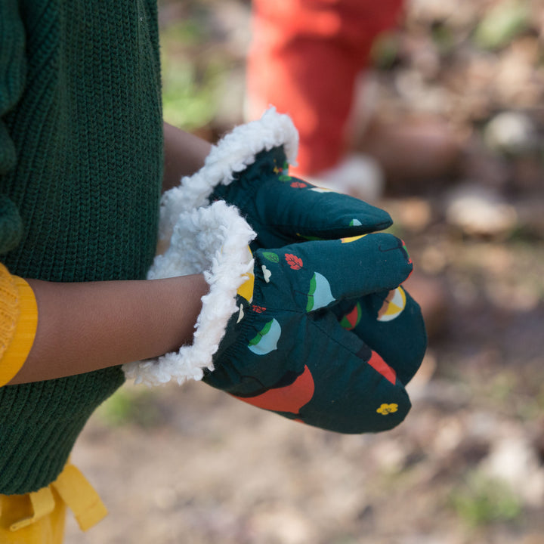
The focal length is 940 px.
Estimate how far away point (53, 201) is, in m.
0.475
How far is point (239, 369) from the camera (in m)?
0.506
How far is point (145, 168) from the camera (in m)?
0.522
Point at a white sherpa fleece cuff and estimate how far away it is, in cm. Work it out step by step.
Pixel: (223, 275)
Edges: (168, 381), (226, 204)
Apparent size = sqrt((226 - 168)^2 + (381 - 204)^2) = 186 px
Real size ≈ 9.7 cm
Distance from the camera = focal length * real size / apparent size = 940 * 9.7 / 186 = 49.0 cm
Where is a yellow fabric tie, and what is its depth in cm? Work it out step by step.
Pixel: (80, 497)
Edges: (63, 471), (96, 523)
Apparent size = sqrt((96 - 63)^2 + (523 - 471)^2) = 62 px
Real size ≈ 4.0 cm
Distance from the camera = focal length * real size / apparent size = 940 * 4.0 / 62 = 60.6 cm
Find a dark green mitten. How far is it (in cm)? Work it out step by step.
Pixel: (313, 337)
Edges: (299, 418), (332, 240)
Apparent size = sqrt((332 - 299)^2 + (418 - 240)^2) = 181 px
Real size ≈ 10.0 cm
Distance from the camera = focal length * real size / apparent size = 940 * 10.0 / 181 = 51.9 cm
